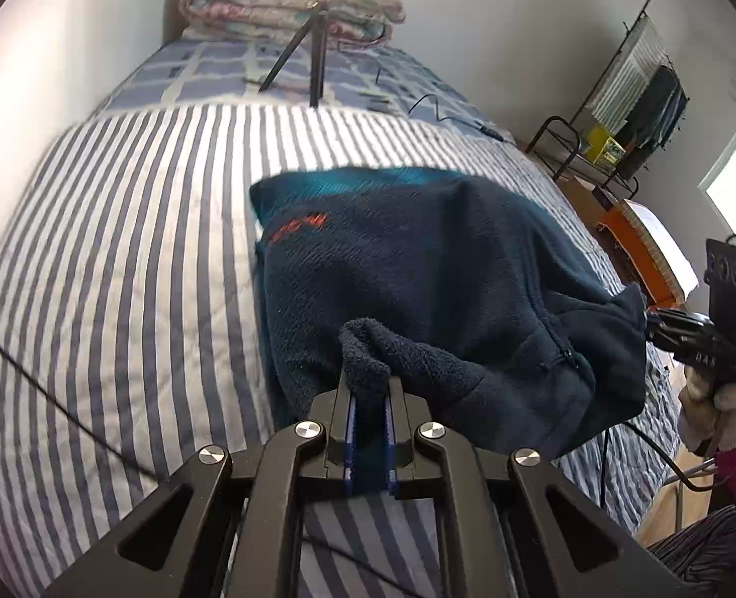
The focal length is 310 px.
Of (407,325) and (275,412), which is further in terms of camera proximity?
(275,412)

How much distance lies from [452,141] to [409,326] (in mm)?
543

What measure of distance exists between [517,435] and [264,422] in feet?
0.49

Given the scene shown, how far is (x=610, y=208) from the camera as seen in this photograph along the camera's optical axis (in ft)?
5.26

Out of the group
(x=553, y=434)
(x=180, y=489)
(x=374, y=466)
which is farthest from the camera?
(x=553, y=434)

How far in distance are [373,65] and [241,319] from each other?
0.95m

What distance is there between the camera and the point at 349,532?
0.16 meters

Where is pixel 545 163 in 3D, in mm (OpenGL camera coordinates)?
(1416, 1073, -2002)

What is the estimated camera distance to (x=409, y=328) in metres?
0.14

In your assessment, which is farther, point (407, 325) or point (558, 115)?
point (558, 115)

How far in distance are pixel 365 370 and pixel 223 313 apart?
15.9 centimetres

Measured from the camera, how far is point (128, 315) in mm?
178

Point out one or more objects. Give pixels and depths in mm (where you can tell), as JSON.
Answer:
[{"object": "blue-and-white striped bed cover", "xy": [114, 274], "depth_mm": 186}, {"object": "orange logo", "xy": [298, 226]}]

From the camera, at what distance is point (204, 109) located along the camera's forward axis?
0.36 meters

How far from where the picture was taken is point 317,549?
5.63 inches

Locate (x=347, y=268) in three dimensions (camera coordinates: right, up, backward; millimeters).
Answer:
(-9, 13, -134)

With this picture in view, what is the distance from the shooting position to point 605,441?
0.859 ft

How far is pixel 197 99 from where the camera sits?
37.9 centimetres
